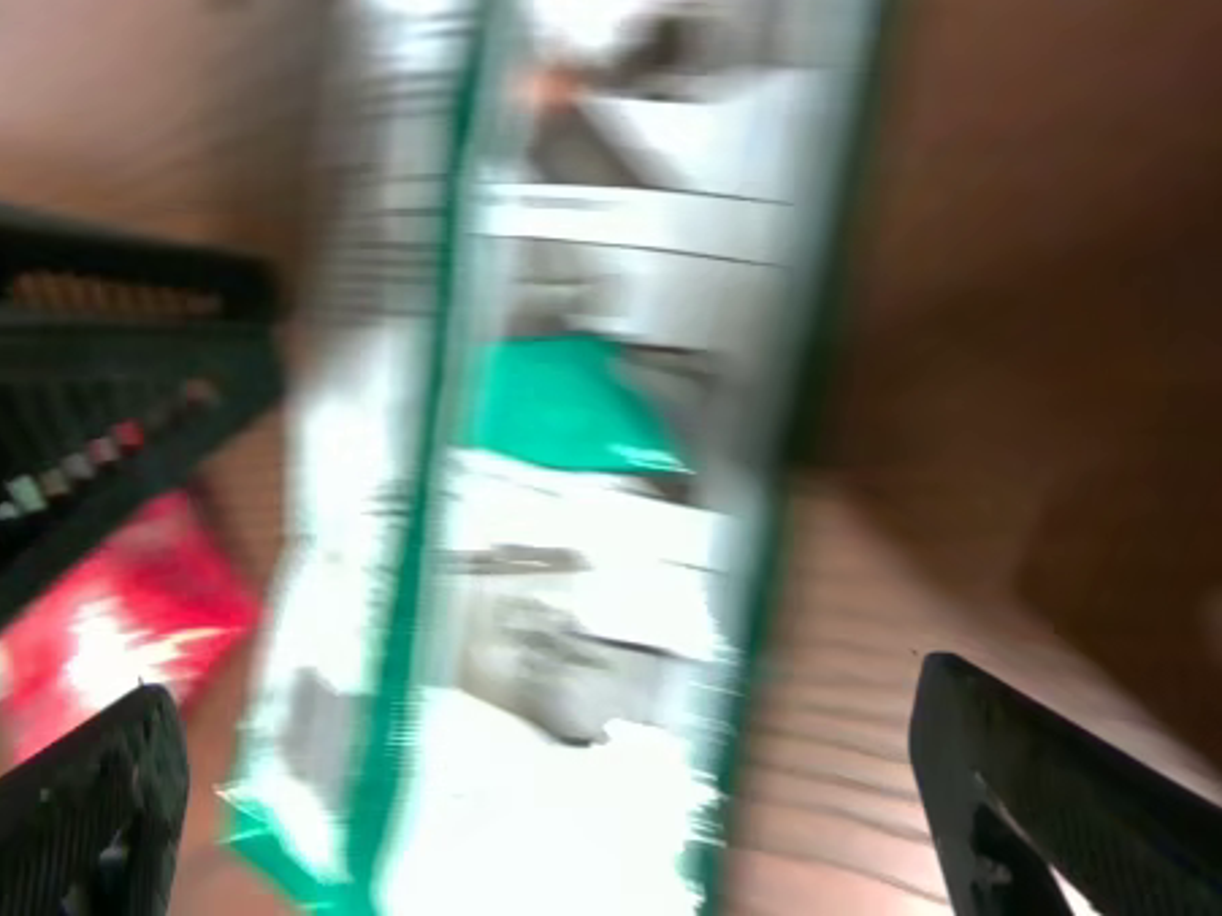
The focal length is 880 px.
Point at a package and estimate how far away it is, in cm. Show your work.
Location: (564, 429)
Edge pixels: (575, 469), (586, 334)
Size in pixels = sqrt((586 - 575)^2 + (469 - 334)^2) = 135 px
Physical size ≈ 2.2 cm
Depth = focal length * physical size / size in pixels = 880 * 2.2 / 135 = 14.3 cm
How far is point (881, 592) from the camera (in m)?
0.122
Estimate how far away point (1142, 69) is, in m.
0.102
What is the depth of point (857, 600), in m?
0.125
